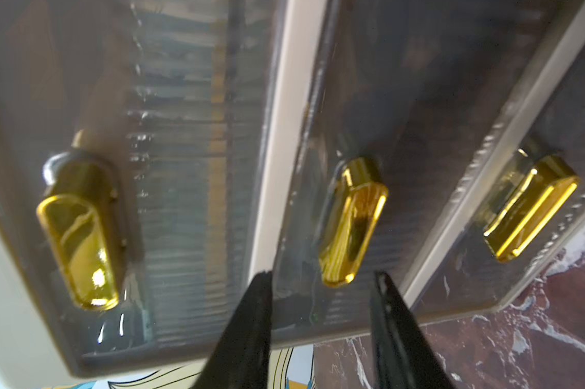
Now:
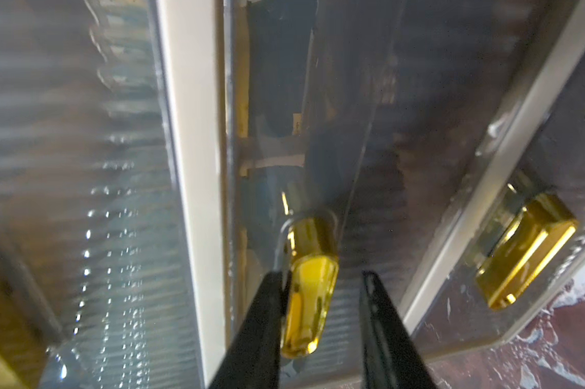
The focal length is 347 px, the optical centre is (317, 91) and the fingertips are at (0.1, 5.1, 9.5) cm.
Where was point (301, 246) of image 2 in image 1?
[355, 178]
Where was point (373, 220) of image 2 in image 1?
[412, 167]
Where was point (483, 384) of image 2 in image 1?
[477, 353]
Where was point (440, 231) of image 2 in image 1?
[461, 185]
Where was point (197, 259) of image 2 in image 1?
[268, 188]
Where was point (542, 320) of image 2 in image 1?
[535, 288]
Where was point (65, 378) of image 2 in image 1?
[133, 294]
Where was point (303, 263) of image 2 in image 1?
[356, 191]
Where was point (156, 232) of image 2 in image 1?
[234, 164]
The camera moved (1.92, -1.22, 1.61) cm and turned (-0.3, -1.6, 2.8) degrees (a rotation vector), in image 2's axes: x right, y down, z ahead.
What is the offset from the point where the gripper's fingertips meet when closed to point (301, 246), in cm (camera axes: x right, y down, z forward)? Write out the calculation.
In image 1: (355, 178)
Lens distortion: small
Without the rotation = (355, 178) rotated by (0.3, 1.6, -2.8) degrees = (369, 174)
Parallax in y = 174 - 246 = -72 px
Pixels from centre = 174 - 91 = 83 px
Depth = (focal length * move down - pixels from centre * move ahead) / parallax = (347 * (-1.22) - 83 * 1.61) / (-72) = (-423.34 - 133.63) / (-72) = -556.97 / (-72) = 7.7 cm
Right of the camera ≈ -0.4 cm
Down from the camera ≈ 3.2 cm
From the fingertips = (right, down, depth) - fingertips = (-0.4, 3.2, 7.7) - (0.1, 5.1, 9.5) = (-0.5, -1.9, -1.8) cm
Between the fingers? no
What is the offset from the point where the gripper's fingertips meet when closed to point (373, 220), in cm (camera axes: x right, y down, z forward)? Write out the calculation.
In image 1: (412, 167)
Lens distortion: small
Without the rotation = (412, 167) rotated by (0.3, 1.6, -2.8) degrees = (426, 161)
Parallax in y = 161 - 220 = -59 px
Pixels from centre = 161 - 91 = 70 px
Depth = (focal length * move down - pixels from centre * move ahead) / parallax = (347 * (-1.22) - 70 * 1.61) / (-59) = (-423.34 - 112.7) / (-59) = -536.04 / (-59) = 9.1 cm
Right of the camera ≈ 1.5 cm
Down from the camera ≈ 3.2 cm
From the fingertips = (right, down, depth) - fingertips = (1.5, 3.2, 9.1) - (0.1, 5.1, 9.5) = (1.4, -1.9, -0.4) cm
Between the fingers? no
